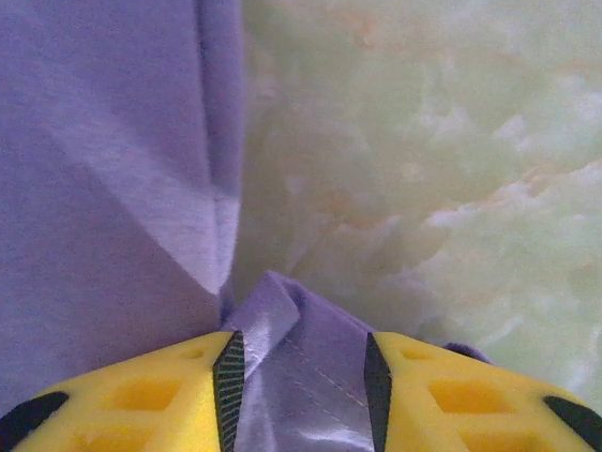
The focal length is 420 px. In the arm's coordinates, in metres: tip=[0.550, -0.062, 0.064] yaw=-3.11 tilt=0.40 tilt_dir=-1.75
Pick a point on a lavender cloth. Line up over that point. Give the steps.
Lavender cloth: at (288, 312)
Going straight down, the gripper lands at: (300, 306)
Gap right in the picture ≈ -0.003 m
Gap up in the picture ≈ -0.001 m
Picture right, in the arm's axes = (cos(yaw), sin(yaw)) = (cos(-3.11), sin(-3.11)) = (-1.000, -0.032)
Picture up, in the arm's axes = (-sin(yaw), cos(yaw)) = (0.032, -1.000)
Move = gap right × picture right + gap up × picture up = -0.003 × (-1.000, -0.032) + (-0.001) × (0.032, -1.000) = (0.003, 0.001) m
New position = tip + move = (0.550, -0.062) + (0.003, 0.001) = (0.553, -0.061) m
Length of the move = √(0.003² + 0.001²) = 0.003 m
Lined up before moving (within 0.02 m)? 0.003 < 0.02, so yes
